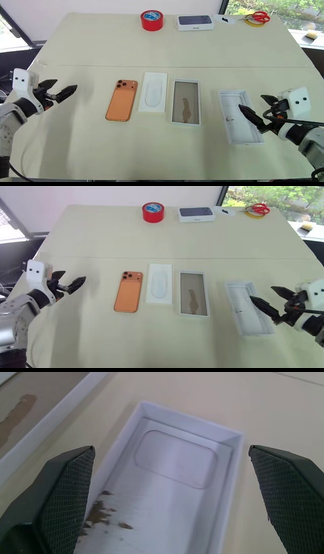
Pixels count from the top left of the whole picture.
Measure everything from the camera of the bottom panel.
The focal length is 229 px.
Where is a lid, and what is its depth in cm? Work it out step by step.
Position in the image: (162, 496)
Edges: (95, 485), (225, 523)
Size in pixels = √((225 - 95)² + (523 - 485)²) = 135 px
Physical size ≈ 9.7 cm
Distance = focal length × physical size / size in pixels = 229 × 9.7 / 135 = 16.5 cm
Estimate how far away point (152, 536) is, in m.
0.162
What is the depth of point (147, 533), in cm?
16.3
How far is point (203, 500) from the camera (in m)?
0.177
